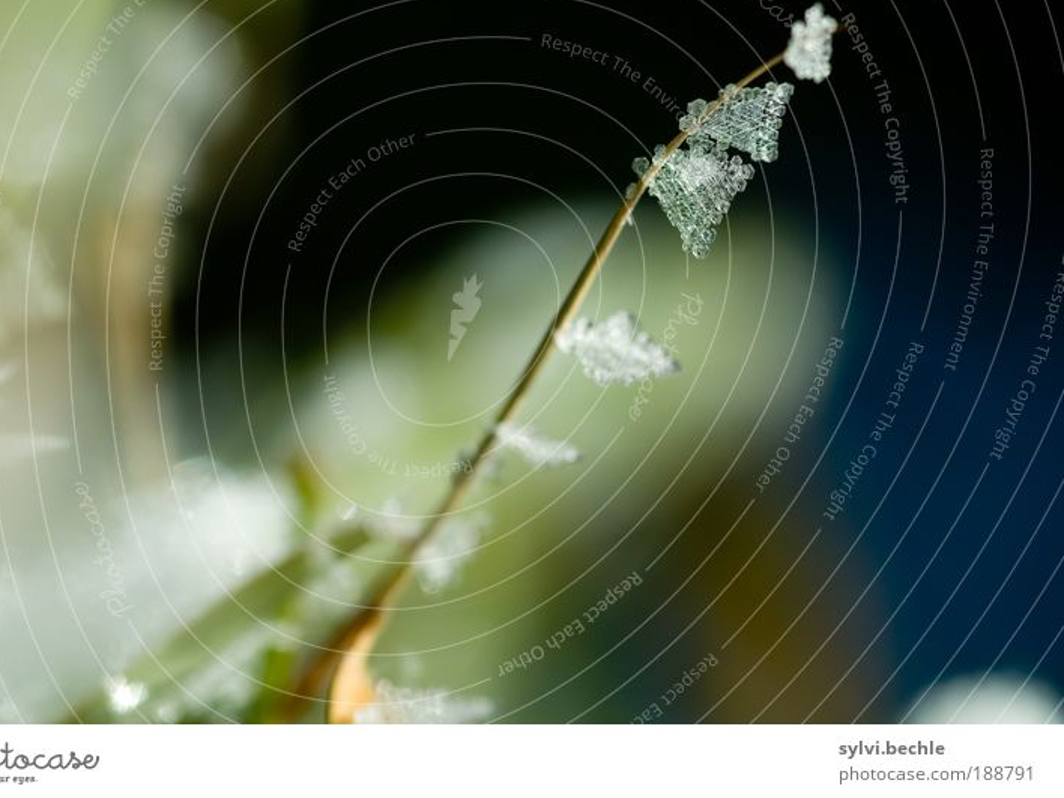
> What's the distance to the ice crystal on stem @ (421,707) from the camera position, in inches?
1.6 inches
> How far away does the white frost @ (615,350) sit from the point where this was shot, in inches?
1.6 inches
